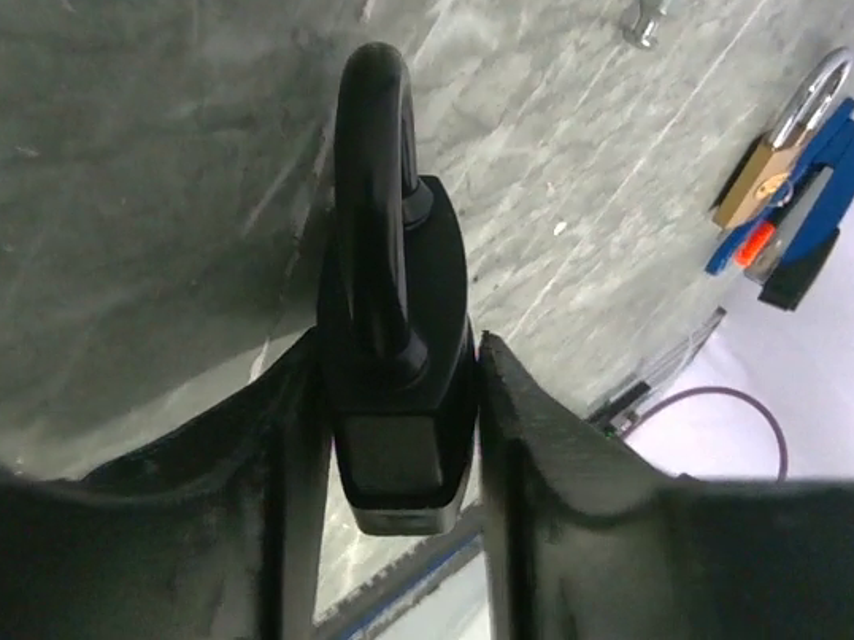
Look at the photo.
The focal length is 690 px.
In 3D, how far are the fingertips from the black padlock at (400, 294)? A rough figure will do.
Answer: 55mm.
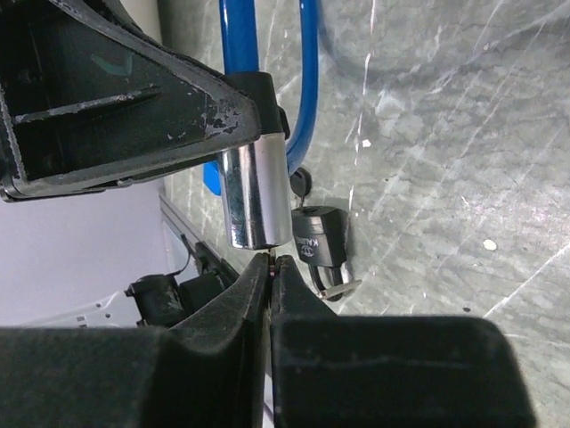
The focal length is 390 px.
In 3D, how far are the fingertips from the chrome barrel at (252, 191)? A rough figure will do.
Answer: 32mm.
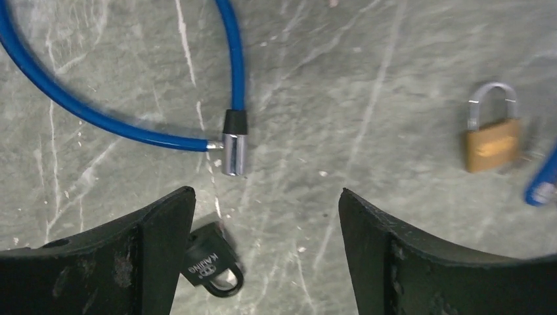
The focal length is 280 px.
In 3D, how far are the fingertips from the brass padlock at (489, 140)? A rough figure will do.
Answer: 304mm.
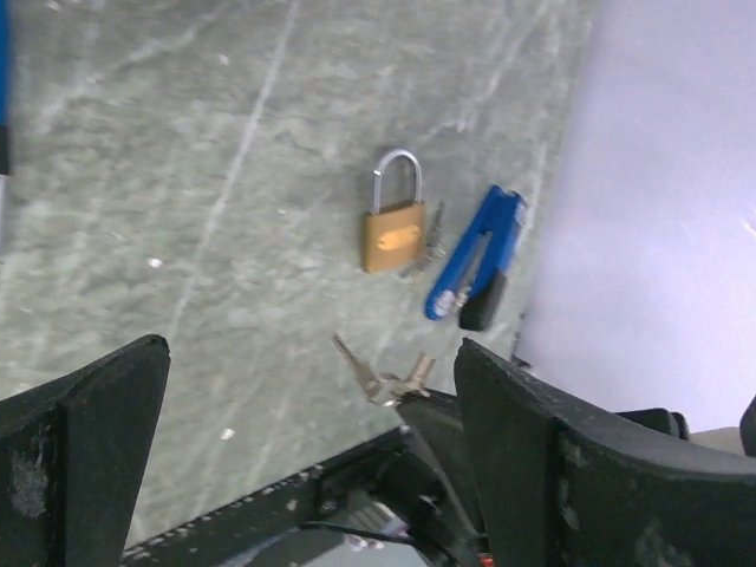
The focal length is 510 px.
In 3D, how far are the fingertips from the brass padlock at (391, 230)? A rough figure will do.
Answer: 292mm.
